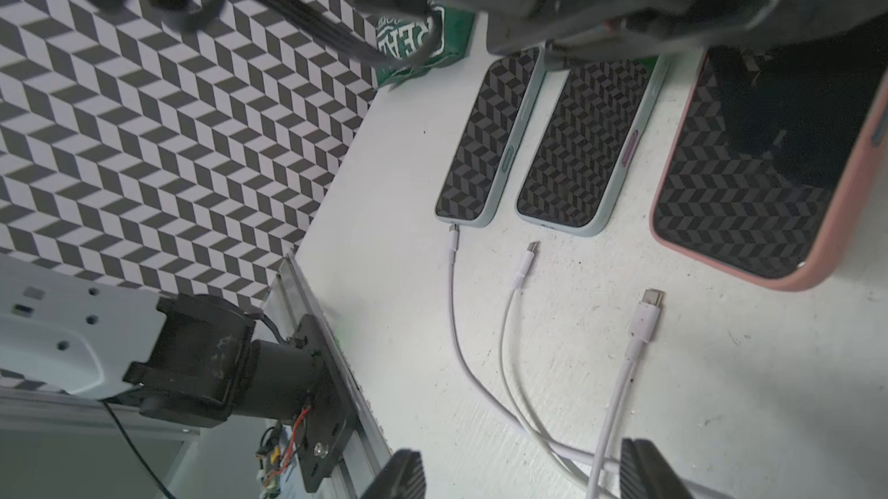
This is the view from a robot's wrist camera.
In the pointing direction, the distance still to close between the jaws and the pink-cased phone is 5 cm.
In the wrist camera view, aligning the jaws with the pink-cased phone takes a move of 9 cm right and 3 cm up.
